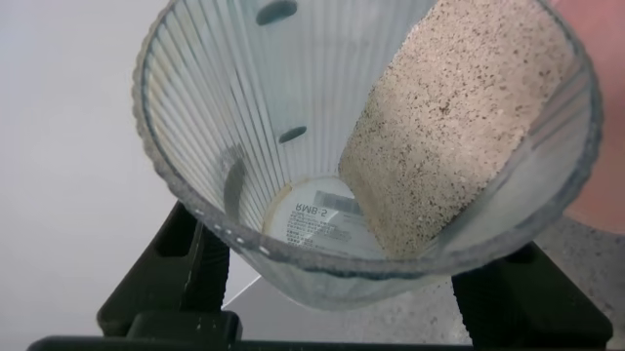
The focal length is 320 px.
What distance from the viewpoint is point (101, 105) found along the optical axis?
39.4 centimetres

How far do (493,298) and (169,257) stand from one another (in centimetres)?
8.1

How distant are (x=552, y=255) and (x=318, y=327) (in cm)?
32.4

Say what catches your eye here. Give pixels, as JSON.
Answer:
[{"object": "cup", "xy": [317, 88]}]

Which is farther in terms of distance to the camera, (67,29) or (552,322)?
(67,29)

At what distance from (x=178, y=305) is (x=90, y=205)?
1.596ft

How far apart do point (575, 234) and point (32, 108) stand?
55.1 centimetres

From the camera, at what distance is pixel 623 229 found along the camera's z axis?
0.141m

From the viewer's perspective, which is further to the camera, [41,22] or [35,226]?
[35,226]

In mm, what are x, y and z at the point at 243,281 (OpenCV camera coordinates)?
(-142, 243, 714)

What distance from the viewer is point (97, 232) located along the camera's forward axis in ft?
1.581

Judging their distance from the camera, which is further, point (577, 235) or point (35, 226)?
point (35, 226)

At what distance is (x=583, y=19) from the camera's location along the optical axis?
0.176 m

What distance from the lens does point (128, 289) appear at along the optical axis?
69mm

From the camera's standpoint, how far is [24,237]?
0.461 metres

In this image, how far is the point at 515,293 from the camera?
2.75 inches

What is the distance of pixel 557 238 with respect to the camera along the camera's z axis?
0.704 feet

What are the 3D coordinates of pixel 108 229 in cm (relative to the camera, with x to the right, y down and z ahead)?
(-30.5, 8.6, 48.3)
